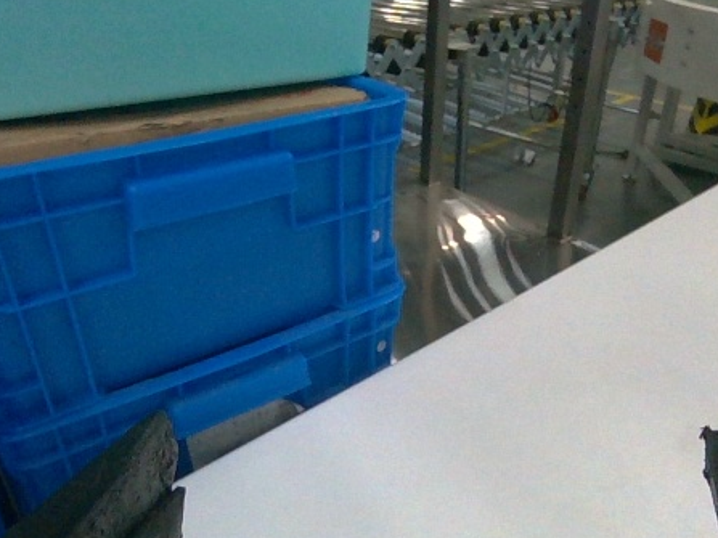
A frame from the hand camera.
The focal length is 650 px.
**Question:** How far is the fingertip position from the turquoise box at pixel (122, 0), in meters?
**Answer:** 0.398 meters

